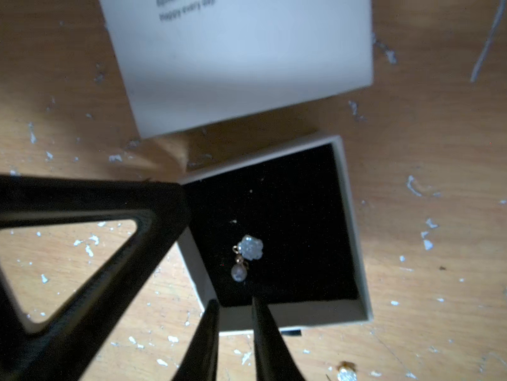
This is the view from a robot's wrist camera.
Point the gripper at the earring near (249, 254): going by the camera picture, up or down? To point straight at the earring near (249, 254), the robot's hand shifts in its camera picture up.
Give the horizontal offset in the image from the fingertips to the earring near (249, 254). (Unit: cm) A rough figure will do. The left/right displacement of the earring near (249, 254) relative to the tool tip is 1 centimeter to the right.
What's the vertical misalignment between the gripper heading and the white box near (215, 60), seen in the wrist cam? (Unit: cm) A rough figure will do. Viewed through the wrist-mounted camera, the white box near (215, 60) is displaced vertically from the gripper's boresight by 9 centimeters up.
